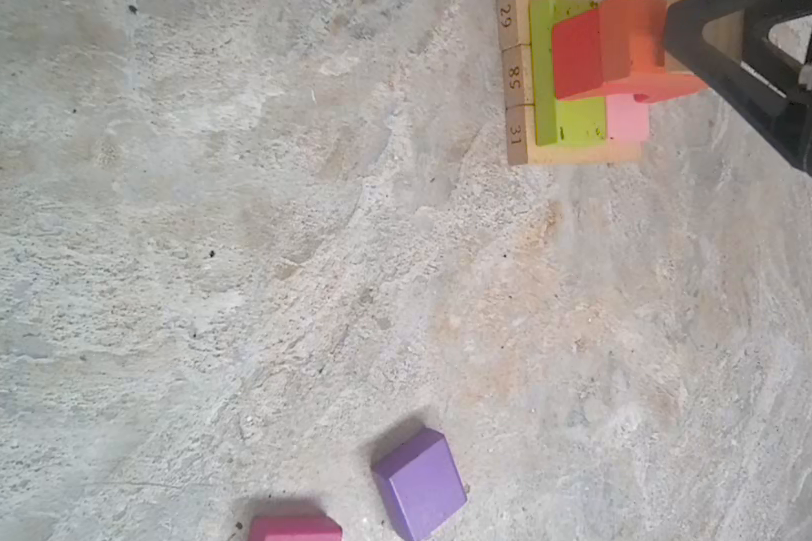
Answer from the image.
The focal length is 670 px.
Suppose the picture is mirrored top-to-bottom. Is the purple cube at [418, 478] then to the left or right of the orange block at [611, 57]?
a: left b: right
a: left
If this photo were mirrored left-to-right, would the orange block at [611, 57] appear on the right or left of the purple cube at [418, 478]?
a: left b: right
a: left
